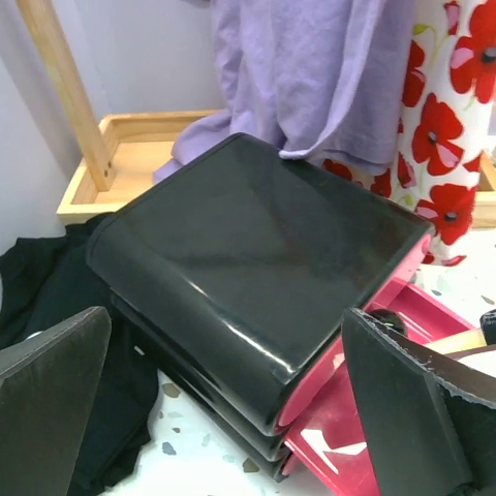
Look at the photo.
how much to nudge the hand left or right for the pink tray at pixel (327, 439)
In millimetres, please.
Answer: Right by 66 millimeters
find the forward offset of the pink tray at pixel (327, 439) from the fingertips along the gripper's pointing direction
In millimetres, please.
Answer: About 11 millimeters
